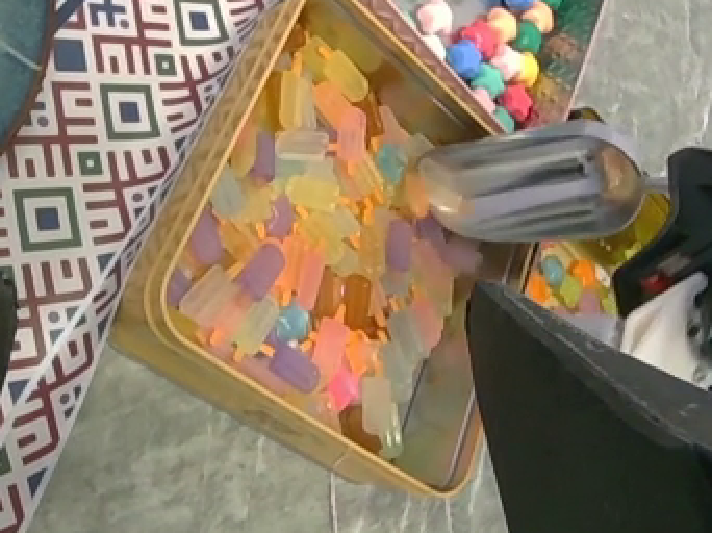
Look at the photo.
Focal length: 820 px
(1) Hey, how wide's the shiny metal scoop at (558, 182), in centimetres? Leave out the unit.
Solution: 5.4
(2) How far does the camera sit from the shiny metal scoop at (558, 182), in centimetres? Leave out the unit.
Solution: 38.9
